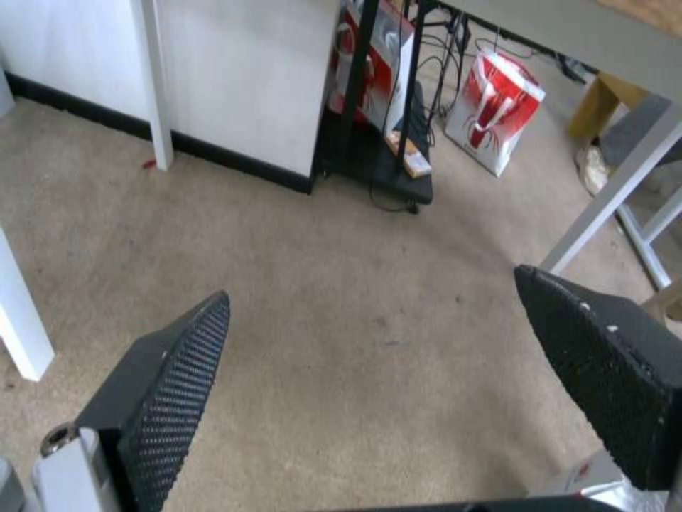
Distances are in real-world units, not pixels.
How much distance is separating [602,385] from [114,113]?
1235mm

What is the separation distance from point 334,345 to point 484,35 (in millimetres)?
2495

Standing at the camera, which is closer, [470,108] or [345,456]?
[345,456]

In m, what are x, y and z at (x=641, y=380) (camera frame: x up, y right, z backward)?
(-0.018, 0.061, -0.071)

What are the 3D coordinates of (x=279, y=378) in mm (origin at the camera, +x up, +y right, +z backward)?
(-195, -141, -767)

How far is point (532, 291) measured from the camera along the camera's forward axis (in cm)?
11.0

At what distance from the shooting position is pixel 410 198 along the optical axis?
1.156 metres

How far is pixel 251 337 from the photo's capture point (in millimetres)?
801

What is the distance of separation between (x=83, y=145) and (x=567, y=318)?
1216 mm

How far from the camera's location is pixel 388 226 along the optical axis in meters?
1.134

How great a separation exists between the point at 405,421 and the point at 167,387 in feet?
2.551

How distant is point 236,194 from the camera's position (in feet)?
3.371

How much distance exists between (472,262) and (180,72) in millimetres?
985

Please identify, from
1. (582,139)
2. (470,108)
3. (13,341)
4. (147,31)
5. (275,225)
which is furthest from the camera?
(582,139)

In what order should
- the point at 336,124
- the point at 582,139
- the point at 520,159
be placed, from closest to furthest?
1. the point at 336,124
2. the point at 520,159
3. the point at 582,139

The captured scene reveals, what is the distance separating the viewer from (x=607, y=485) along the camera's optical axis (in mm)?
550

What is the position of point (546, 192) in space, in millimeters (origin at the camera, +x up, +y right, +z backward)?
(236, 920, -1552)

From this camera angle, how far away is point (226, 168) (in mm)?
1070

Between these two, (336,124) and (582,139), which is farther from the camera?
(582,139)

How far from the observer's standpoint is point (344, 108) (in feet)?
3.482

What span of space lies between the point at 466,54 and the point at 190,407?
2.586 meters

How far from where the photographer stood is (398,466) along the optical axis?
737 millimetres

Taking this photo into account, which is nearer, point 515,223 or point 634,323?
point 634,323
